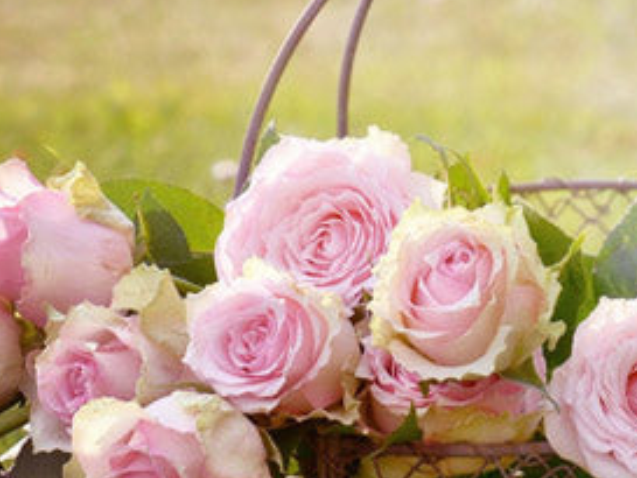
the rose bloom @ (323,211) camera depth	27.4 inches
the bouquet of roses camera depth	26.2 inches
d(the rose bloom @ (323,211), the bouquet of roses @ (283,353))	1.9 inches
